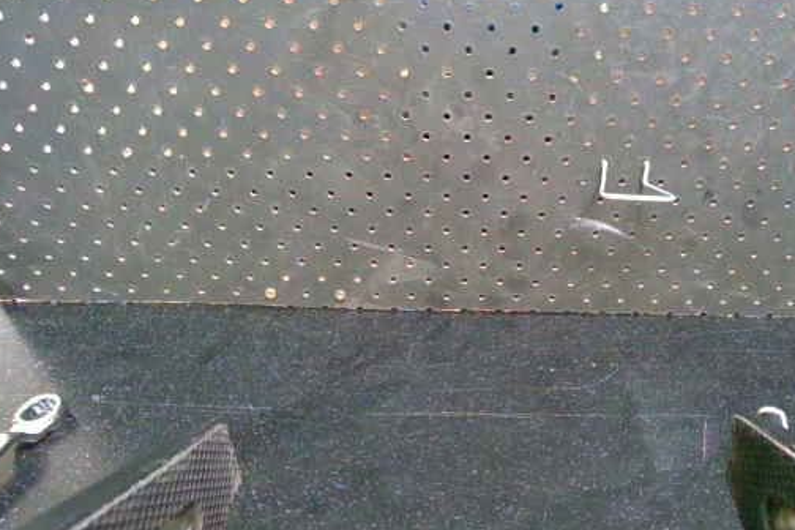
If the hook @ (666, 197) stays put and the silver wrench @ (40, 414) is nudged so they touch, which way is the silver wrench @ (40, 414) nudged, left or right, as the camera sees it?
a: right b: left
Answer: a
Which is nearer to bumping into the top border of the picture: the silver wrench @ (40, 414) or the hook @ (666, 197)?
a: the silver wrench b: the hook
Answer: b
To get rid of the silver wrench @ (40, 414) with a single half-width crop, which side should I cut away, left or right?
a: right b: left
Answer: b
